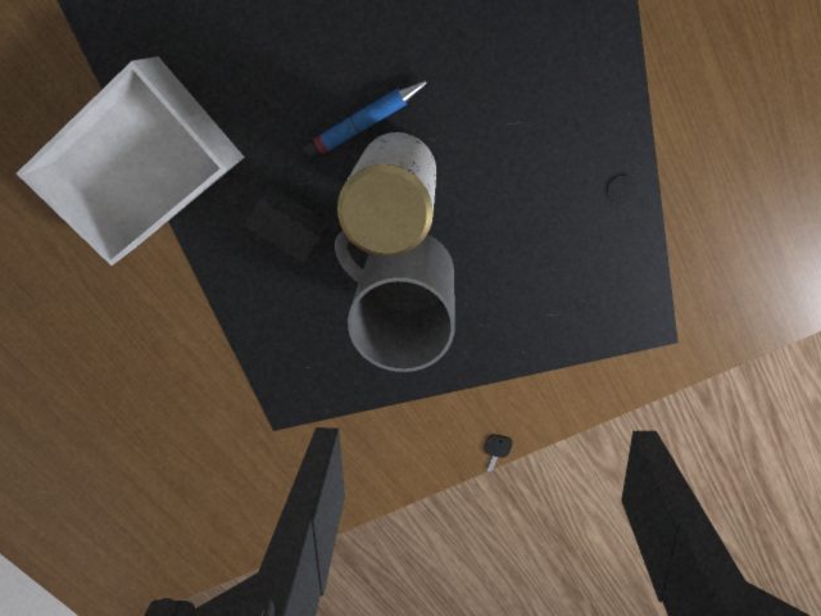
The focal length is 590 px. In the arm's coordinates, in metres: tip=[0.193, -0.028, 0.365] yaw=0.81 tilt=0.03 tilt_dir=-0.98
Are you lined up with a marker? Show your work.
Marker: pixel (361, 121)
Where the gripper would land: (460, 147)
Gap right in the picture ≈ -0.081 m
Gap up in the picture ≈ 0.024 m
Picture right, in the arm's axes = (cos(yaw), sin(yaw)) = (cos(0.81), sin(0.81)) = (0.689, 0.724)
Picture up, in the arm's axes = (-sin(yaw), cos(yaw)) = (-0.724, 0.689)
Move = gap right × picture right + gap up × picture up = -0.081 × (0.689, 0.724) + 0.024 × (-0.724, 0.689) = (-0.073, -0.042) m
Goal = tip + move = (0.193, -0.028) + (-0.073, -0.042) = (0.120, -0.070) m
Length of the move = √((-0.073)² + (-0.042)²) = 0.084 m
Lined up (within 0.02 m)? 0.084 ≥ 0.02, so no
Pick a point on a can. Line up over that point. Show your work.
Can: pixel (389, 195)
Where the gripper would land: (460, 147)
Gap right in the picture ≈ -0.049 m
Gap up in the picture ≈ -0.007 m
Picture right, in the arm's axes = (cos(yaw), sin(yaw)) = (cos(0.81), sin(0.81)) = (0.689, 0.724)
Picture up, in the arm's axes = (-sin(yaw), cos(yaw)) = (-0.724, 0.689)
Move = gap right × picture right + gap up × picture up = -0.049 × (0.689, 0.724) + (-0.007) × (-0.724, 0.689) = (-0.029, -0.040) m
Goal = tip + move = (0.193, -0.028) + (-0.029, -0.040) = (0.164, -0.068) m
Length of the move = √((-0.029)² + (-0.040)²) = 0.049 m
Lined up already (within 0.02 m)? 0.049 ≥ 0.02, so no
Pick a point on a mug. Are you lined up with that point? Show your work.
Mug: pixel (402, 309)
Where the gripper would land: (460, 147)
Gap right in the picture ≈ -0.053 m
Gap up in the picture ≈ -0.154 m
Picture right, in the arm's axes = (cos(yaw), sin(yaw)) = (cos(0.81), sin(0.81)) = (0.689, 0.724)
Picture up, in the arm's axes = (-sin(yaw), cos(yaw)) = (-0.724, 0.689)
Move = gap right × picture right + gap up × picture up = -0.053 × (0.689, 0.724) + (-0.154) × (-0.724, 0.689) = (0.075, -0.144) m
Goal = tip + move = (0.193, -0.028) + (0.075, -0.144) = (0.268, -0.172) m
Length of the move = √(0.075² + (-0.144)²) = 0.162 m
Lined up (within 0.02 m)? 0.162 ≥ 0.02, so no
